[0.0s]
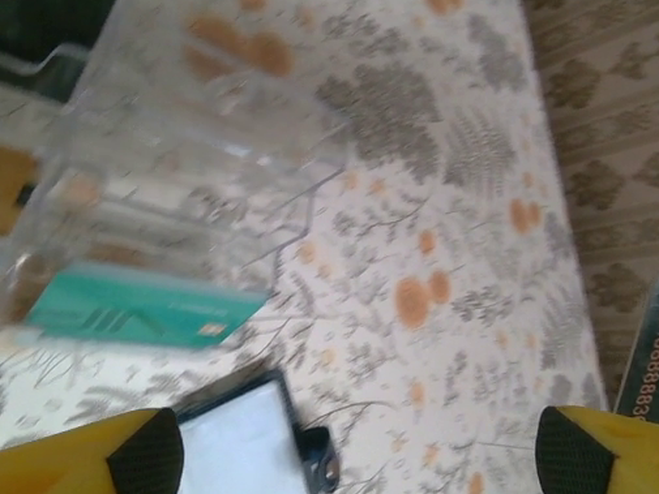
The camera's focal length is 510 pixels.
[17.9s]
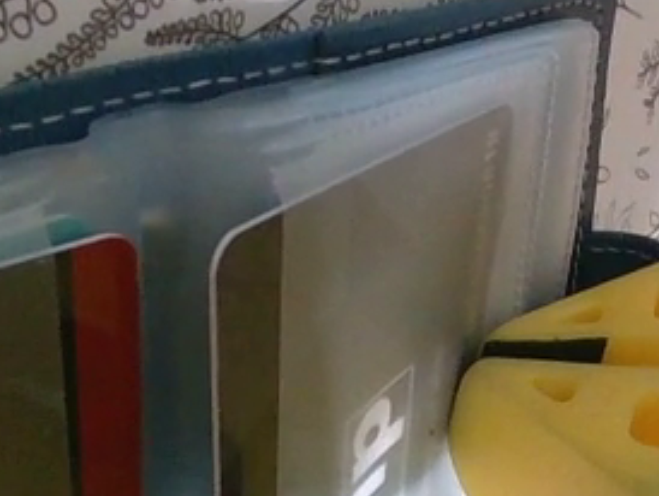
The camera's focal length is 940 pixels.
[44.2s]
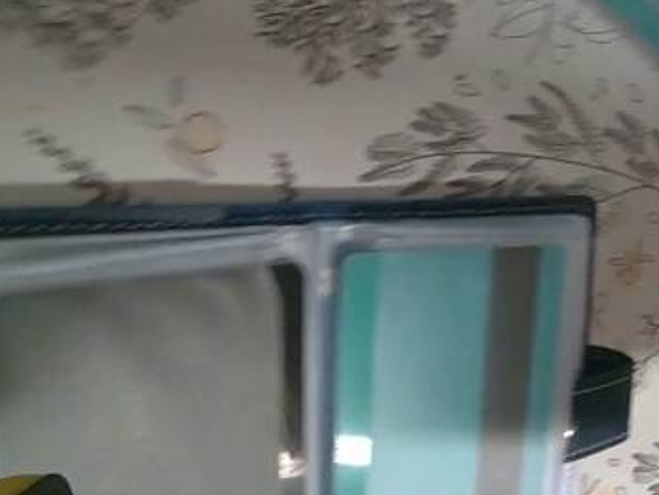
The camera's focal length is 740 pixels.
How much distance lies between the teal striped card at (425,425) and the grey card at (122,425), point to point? 2.5 inches
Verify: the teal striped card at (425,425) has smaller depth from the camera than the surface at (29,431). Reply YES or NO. NO
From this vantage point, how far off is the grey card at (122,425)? 5.2 inches
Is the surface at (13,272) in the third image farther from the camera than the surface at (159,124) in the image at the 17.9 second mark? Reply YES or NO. YES
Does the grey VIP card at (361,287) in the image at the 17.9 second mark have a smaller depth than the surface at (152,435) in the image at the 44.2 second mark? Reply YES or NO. YES
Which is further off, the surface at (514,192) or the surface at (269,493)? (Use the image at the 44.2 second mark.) The surface at (514,192)
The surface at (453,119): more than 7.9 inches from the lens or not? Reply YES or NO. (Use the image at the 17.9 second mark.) NO
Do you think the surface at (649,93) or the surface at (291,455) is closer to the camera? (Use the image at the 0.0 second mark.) The surface at (291,455)
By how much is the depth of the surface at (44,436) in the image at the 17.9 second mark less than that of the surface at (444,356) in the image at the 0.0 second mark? 13.0 inches
